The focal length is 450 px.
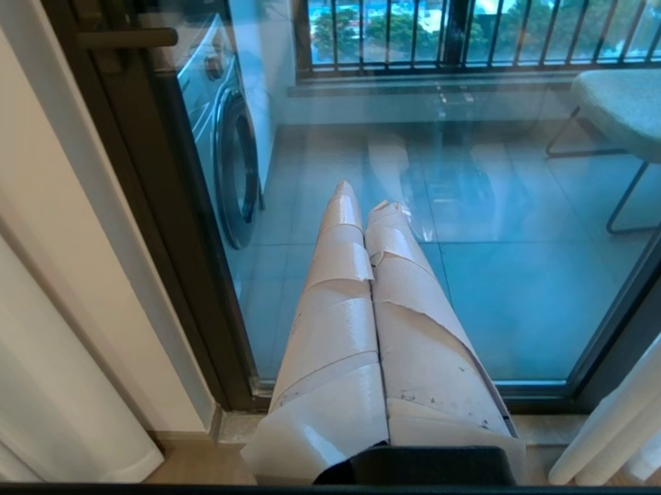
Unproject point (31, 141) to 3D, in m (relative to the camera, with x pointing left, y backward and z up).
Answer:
(0.392, -0.577, 0.139)

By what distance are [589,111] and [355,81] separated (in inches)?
13.70

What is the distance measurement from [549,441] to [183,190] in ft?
3.746

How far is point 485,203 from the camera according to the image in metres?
0.790

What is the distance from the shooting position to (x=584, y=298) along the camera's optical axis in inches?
37.79

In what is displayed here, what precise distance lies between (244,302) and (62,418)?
0.422 metres

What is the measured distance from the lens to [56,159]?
0.597m

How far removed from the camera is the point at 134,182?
2.363 feet

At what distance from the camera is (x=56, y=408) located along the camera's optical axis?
84.3cm

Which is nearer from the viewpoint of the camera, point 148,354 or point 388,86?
point 388,86

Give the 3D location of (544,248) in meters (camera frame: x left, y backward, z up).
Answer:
(-0.415, -0.870, -0.003)

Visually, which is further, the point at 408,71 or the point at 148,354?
the point at 148,354

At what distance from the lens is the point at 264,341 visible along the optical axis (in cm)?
110.6

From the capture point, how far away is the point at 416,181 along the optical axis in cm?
77.0

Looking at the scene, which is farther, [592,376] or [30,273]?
[592,376]

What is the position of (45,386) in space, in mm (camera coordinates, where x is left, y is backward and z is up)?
(522, -799, -254)

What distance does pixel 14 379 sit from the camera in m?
0.764

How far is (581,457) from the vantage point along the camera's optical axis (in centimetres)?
98.0

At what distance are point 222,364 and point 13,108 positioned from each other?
28.69 inches

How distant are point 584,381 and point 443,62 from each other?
3.102ft

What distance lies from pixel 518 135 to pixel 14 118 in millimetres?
706
